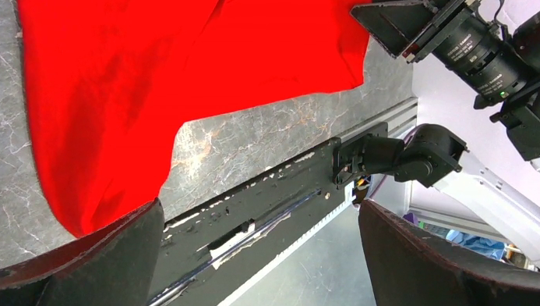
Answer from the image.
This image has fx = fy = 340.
Question: Distance, the clothing seen at <163, 53> to the spot at pixel <61, 241>? Answer in inches.
Answer: The direct distance between the clothing seen at <163, 53> and the spot at pixel <61, 241> works out to 6.0 inches.

Question: camera-to-spot at pixel <491, 193> minus camera-to-clothing seen at <163, 53>? Answer in inches.
Answer: Along the optical axis, the spot at pixel <491, 193> is offset behind the clothing seen at <163, 53> by 8.7 inches.

Question: What distance separates the spot at pixel <61, 241> from the camera? Answer in inches.
Answer: The camera depth at the spot at pixel <61, 241> is 9.0 inches.

